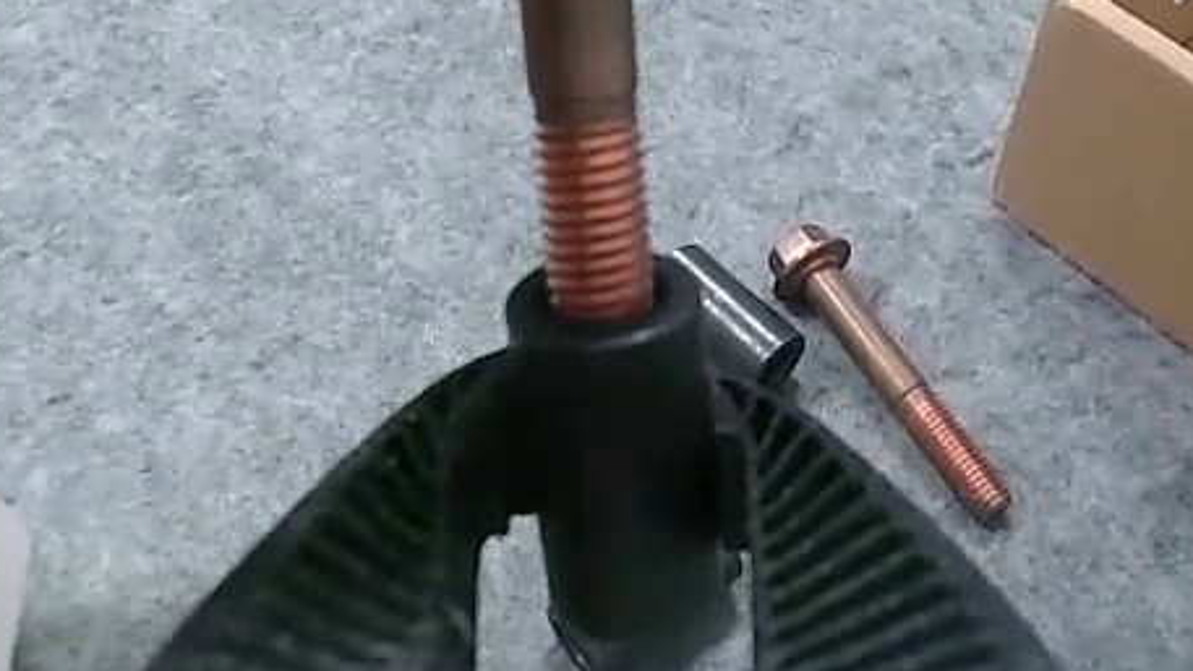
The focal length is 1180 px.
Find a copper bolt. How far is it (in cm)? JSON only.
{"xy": [810, 259], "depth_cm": 26.2}
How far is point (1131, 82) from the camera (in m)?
0.23
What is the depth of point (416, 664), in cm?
8.8
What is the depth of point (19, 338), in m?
0.26
